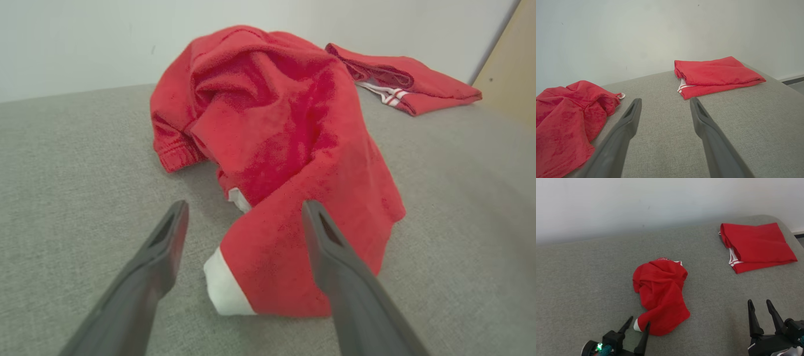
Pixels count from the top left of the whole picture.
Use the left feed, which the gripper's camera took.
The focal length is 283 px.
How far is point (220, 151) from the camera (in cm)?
15.6
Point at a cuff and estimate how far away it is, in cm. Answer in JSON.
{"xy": [222, 282], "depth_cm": 12.8}
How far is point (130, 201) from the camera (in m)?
0.190
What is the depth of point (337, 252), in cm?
8.4
